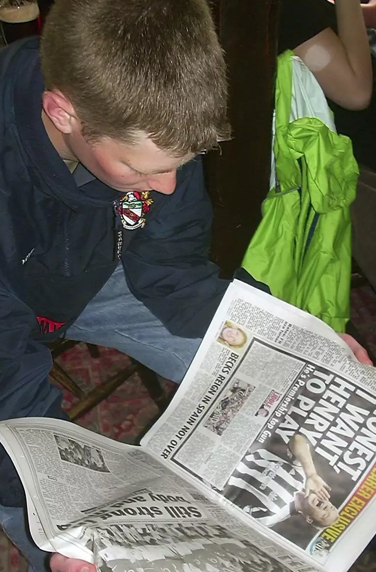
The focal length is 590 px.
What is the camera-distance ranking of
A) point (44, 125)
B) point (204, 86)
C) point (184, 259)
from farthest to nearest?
point (184, 259) > point (44, 125) > point (204, 86)

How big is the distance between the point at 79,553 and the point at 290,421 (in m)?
0.30

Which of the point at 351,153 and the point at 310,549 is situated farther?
the point at 351,153

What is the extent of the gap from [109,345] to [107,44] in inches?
19.9

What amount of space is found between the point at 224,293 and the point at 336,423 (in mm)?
218

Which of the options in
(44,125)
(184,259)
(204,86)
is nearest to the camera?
(204,86)

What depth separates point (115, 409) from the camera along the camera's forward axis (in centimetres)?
127

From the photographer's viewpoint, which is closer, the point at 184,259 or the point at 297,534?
the point at 297,534

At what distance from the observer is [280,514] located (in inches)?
25.7

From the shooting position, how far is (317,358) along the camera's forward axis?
72 cm

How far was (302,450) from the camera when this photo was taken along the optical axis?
680 mm

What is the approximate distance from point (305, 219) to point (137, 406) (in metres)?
0.57

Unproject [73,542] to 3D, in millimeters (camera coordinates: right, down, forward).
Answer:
(-98, 219, 493)

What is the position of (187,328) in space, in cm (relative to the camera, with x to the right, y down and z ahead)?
(0, 6, 85)

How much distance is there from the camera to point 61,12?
0.56 m

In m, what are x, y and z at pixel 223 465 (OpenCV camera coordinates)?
(0.04, 0.21, 0.69)

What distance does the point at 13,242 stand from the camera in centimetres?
65

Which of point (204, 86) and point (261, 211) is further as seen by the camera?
point (261, 211)

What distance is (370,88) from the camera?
101cm

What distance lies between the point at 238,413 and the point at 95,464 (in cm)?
19

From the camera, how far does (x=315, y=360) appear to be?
28.2 inches

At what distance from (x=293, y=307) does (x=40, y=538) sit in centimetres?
40

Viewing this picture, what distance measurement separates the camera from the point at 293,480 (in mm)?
671
